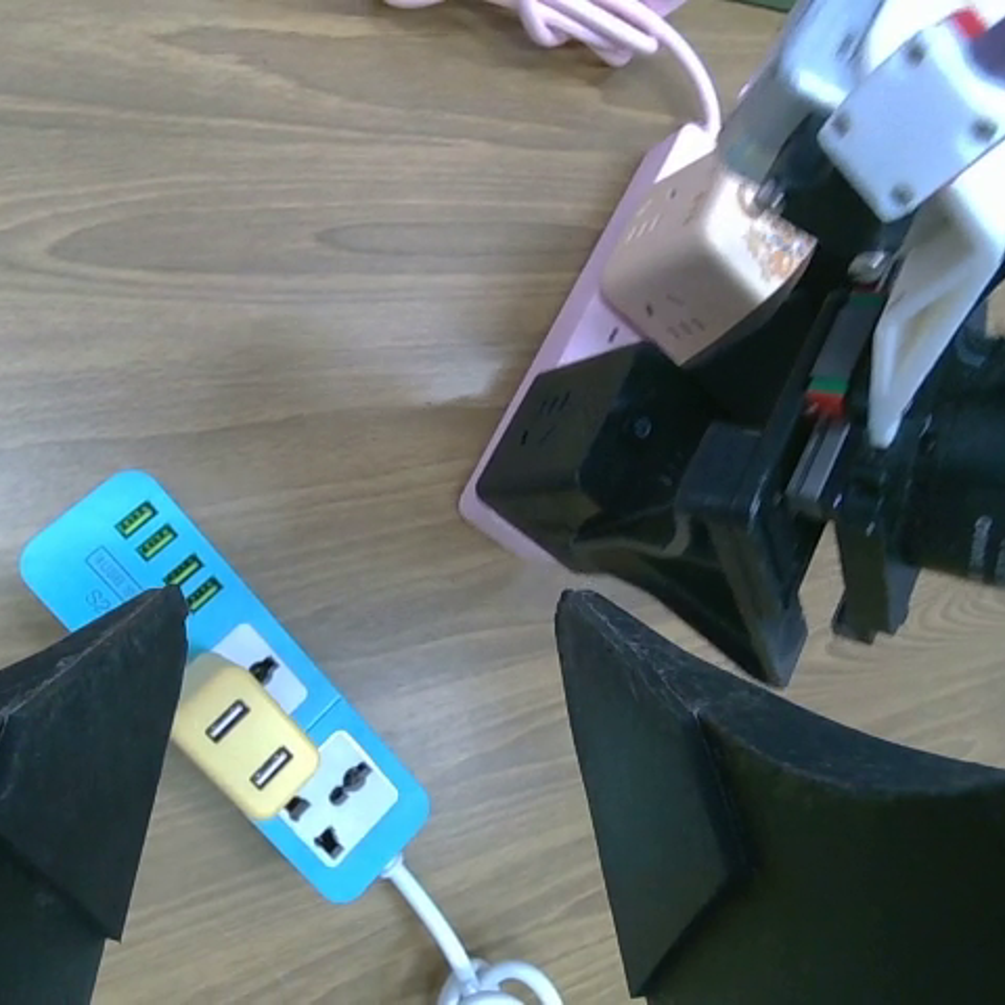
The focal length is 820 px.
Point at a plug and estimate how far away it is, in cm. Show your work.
Location: (233, 731)
Opposite edges: (202, 768), (273, 700)
Size in the image = sqrt((273 - 202)**2 + (768 - 700)**2) = 98 px
True size ~ 2.5 cm
Depth = focal length * true size / size in the image = 820 * 2.5 / 98 = 20.9 cm
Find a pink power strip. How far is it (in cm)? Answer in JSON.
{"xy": [587, 329], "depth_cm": 33.1}
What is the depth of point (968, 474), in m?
0.166
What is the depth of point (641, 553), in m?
0.233
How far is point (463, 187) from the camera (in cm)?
33.7
